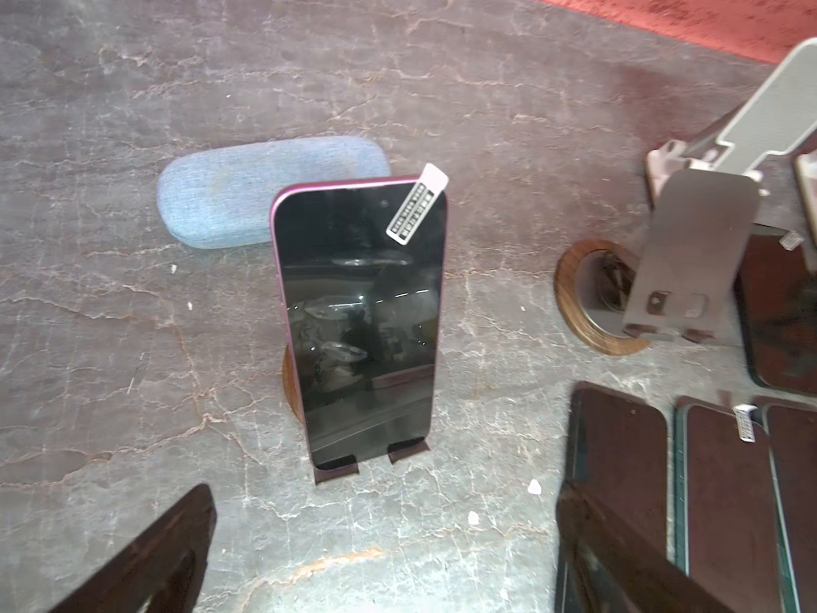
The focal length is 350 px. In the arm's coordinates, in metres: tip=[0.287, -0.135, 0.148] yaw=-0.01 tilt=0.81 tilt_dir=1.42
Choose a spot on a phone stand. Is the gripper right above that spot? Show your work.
Phone stand: pixel (335, 473)
Spot straight below the gripper: (354, 467)
Error right in the image ≈ -0.011 m
Error up in the image ≈ -0.002 m
Image right, in the arm's axes = (cos(yaw), sin(yaw)) = (cos(-0.01), sin(-0.01)) = (1.000, -0.010)
Image up, in the arm's axes = (-sin(yaw), cos(yaw)) = (0.010, 1.000)
Move = error right × image right + error up × image up = -0.011 × (1.000, -0.010) + (-0.002) × (0.010, 1.000) = (-0.011, -0.002) m
Goal = tip + move = (0.287, -0.135) + (-0.011, -0.002) = (0.276, -0.137) m
Distance to move = √((-0.011)² + (-0.002)²) = 0.011 m
Lined up (within 0.02 m)? 0.011 < 0.02, so yes
